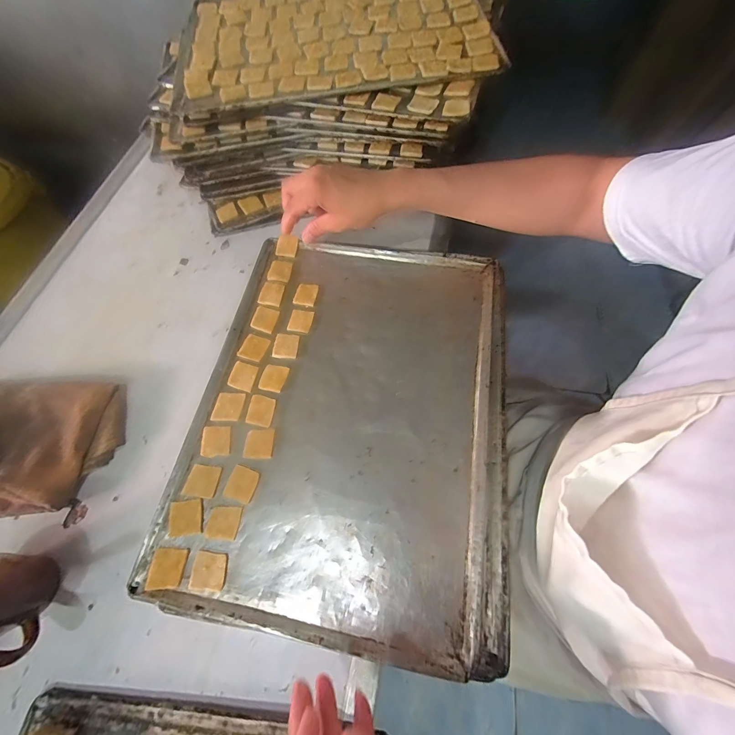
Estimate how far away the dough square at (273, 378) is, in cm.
39.4
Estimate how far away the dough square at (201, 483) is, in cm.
34.6
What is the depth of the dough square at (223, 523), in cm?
33.1
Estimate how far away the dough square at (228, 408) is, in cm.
38.0
